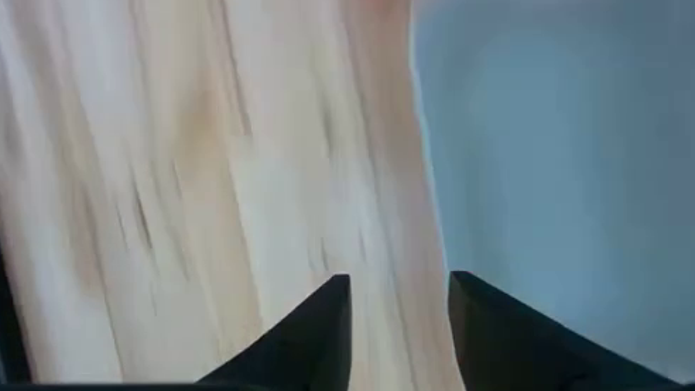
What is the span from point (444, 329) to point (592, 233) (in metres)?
0.10

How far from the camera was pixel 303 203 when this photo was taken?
295mm

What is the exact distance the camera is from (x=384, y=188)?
0.28 meters

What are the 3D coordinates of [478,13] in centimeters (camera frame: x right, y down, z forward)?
(7.3, -10.1, 25.6)

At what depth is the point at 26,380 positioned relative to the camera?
1.231 feet

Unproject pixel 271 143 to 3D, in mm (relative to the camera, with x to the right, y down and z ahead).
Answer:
(-49, -33, 298)

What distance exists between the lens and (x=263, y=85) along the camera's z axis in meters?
0.30

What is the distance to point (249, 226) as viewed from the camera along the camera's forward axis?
0.31 metres

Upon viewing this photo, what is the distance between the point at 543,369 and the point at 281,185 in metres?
0.25

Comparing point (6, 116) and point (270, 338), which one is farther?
point (6, 116)

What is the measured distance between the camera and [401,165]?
275 millimetres

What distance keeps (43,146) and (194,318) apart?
0.18 m

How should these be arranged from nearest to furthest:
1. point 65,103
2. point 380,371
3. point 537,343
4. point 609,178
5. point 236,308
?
point 537,343 < point 609,178 < point 380,371 < point 236,308 < point 65,103

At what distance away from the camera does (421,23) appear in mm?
265

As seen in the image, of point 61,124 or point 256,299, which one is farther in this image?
point 61,124

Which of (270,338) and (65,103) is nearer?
(270,338)

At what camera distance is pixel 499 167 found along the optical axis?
258mm

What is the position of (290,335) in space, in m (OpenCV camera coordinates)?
(-0.009, 0.022, 0.072)

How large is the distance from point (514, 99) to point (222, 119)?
0.18 m

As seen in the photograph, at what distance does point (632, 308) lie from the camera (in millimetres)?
243

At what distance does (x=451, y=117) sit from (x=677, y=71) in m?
0.12

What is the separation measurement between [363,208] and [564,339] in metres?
0.22

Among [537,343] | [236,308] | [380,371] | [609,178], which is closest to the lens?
[537,343]
